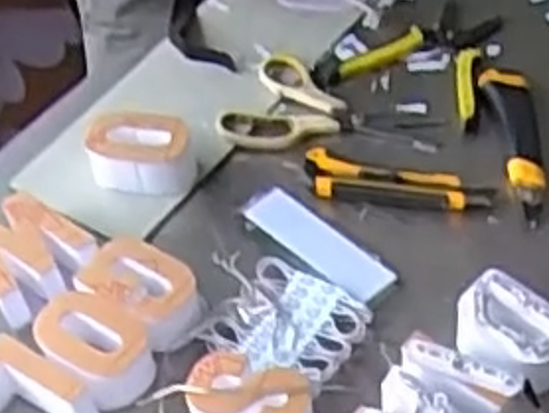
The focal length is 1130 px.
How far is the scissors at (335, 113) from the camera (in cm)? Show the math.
Opposite edges: (220, 137), (413, 110)
Actual size across the view: about 16.6 cm
Apparent size = sqrt((413 - 220)^2 + (137 - 110)^2) = 195 px
Distance from the camera = focal length * actual size / apparent size = 1130 * 16.6 / 195 = 96.2 cm
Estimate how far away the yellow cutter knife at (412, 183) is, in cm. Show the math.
Opposite edges: (304, 168), (494, 206)
Actual size across the view: about 15.6 cm
Apparent size = sqrt((494 - 304)^2 + (206 - 168)^2) = 194 px
Distance from the camera = focal length * actual size / apparent size = 1130 * 15.6 / 194 = 90.9 cm
